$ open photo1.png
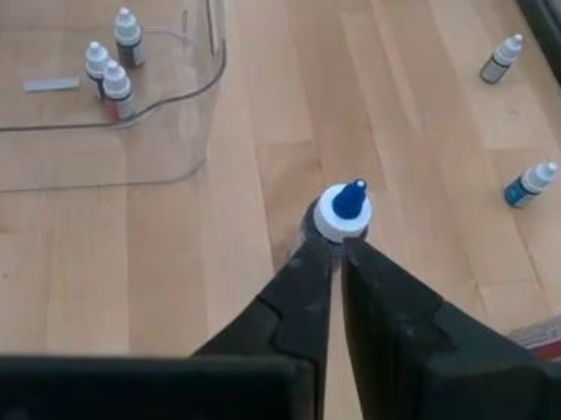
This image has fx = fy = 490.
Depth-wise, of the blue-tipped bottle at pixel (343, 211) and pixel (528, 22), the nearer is the blue-tipped bottle at pixel (343, 211).
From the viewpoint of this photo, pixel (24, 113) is 34 cm away.
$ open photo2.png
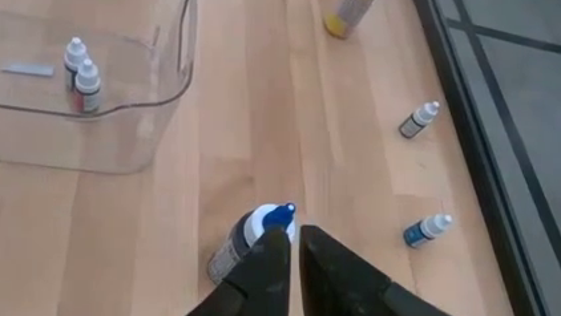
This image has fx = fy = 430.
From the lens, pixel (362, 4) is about 47 cm away.
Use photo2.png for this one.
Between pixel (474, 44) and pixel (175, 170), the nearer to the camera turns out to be pixel (175, 170).
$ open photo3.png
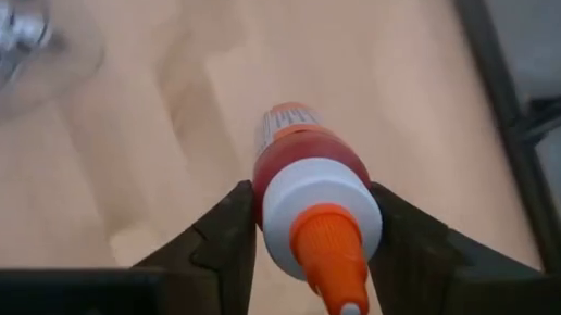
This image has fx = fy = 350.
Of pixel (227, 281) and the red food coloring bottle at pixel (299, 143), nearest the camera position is pixel (227, 281).
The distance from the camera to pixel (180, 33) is 32 cm.
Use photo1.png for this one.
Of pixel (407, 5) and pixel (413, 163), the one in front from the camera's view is pixel (413, 163).
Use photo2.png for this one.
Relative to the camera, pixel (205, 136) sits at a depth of 36 cm.
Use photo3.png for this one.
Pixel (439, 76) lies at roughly 33 cm from the camera.
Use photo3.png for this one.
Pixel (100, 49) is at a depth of 31 cm.
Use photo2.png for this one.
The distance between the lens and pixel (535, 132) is 214 cm.
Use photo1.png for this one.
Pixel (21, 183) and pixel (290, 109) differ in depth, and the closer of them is pixel (21, 183).
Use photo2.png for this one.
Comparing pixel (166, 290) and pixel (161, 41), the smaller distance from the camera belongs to pixel (166, 290).
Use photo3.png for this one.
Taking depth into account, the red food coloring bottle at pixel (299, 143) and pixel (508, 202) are 32 cm apart.
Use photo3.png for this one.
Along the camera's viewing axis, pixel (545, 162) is 33 cm out.
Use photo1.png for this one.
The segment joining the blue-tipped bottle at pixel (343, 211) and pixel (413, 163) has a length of 15 cm.
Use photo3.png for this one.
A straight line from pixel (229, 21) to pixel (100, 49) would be 12 cm long.
